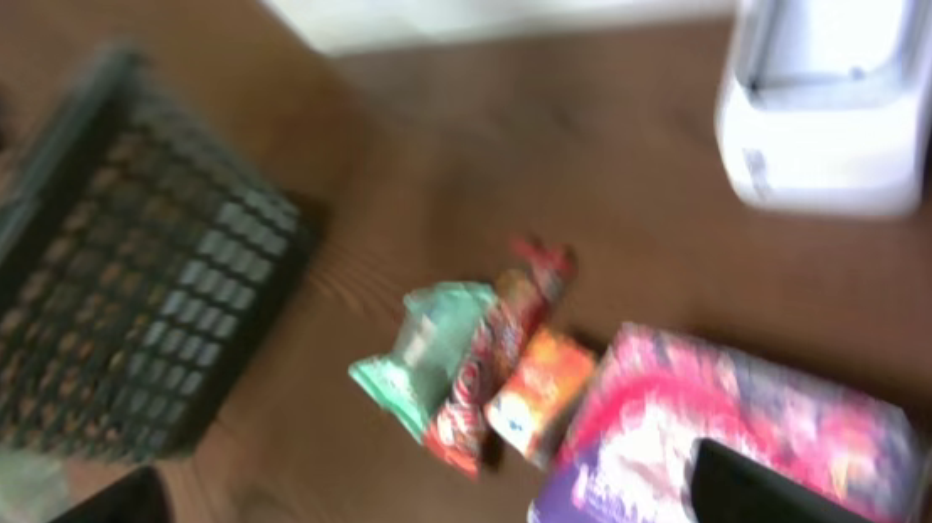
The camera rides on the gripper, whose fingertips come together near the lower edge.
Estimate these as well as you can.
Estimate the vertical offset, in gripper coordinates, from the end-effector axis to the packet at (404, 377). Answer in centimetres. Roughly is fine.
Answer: down: 15 cm
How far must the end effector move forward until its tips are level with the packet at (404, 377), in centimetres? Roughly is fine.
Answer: 28 cm
